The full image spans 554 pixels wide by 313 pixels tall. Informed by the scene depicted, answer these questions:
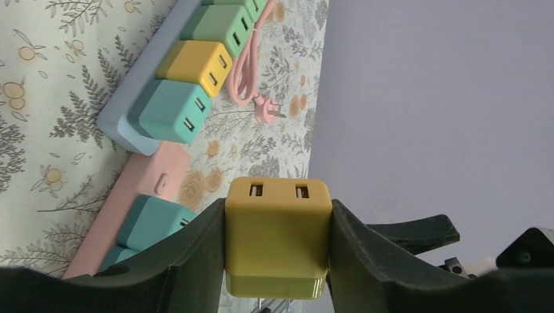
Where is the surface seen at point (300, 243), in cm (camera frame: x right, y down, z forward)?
(0.9, 3.3, 12.7)

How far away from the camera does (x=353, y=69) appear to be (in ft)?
2.334

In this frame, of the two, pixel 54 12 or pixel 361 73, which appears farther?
pixel 361 73

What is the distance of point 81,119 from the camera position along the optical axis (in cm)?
24.7

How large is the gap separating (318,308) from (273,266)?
0.756 metres

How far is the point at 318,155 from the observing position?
2.489ft

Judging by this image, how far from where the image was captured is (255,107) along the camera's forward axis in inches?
18.53

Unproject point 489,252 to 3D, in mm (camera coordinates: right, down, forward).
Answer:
(405, 183, 629)

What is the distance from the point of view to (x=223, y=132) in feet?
1.349

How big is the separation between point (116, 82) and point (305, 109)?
1.362 feet

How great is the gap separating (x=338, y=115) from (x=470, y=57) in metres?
0.269

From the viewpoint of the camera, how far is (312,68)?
25.56 inches

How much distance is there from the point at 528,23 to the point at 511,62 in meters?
0.068

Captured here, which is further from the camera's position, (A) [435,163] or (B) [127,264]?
(A) [435,163]

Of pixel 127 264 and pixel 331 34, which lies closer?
pixel 127 264

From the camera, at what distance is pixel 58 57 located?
22.5 centimetres

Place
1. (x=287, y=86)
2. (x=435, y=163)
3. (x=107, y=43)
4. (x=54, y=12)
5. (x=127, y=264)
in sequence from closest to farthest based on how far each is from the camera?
(x=127, y=264), (x=54, y=12), (x=107, y=43), (x=287, y=86), (x=435, y=163)

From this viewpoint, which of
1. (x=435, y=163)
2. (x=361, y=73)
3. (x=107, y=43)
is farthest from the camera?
(x=361, y=73)

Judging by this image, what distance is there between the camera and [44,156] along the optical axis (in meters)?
0.226

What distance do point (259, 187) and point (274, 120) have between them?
36.7 centimetres

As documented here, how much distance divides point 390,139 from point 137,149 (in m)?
0.546

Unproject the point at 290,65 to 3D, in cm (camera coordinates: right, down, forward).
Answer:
(2.2, -14.7, 55.4)

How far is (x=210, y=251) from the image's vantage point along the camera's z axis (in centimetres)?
10.5
